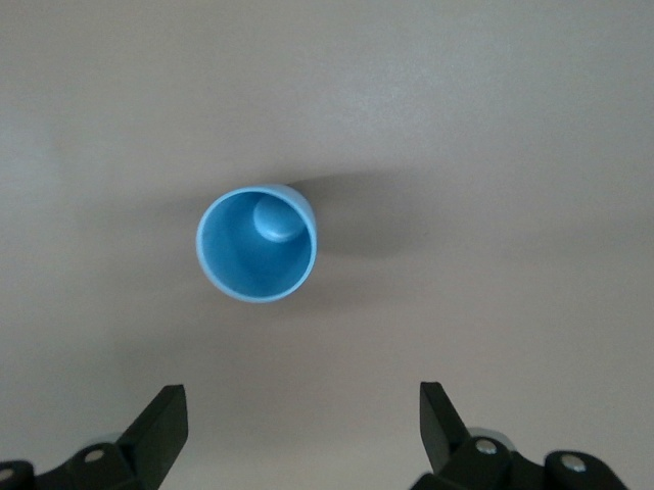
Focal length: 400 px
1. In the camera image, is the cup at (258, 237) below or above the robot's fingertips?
above
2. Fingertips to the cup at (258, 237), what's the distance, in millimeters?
216 mm
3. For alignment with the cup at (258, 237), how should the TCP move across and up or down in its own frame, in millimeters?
left 52 mm, up 45 mm
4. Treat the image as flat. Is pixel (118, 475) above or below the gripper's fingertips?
below
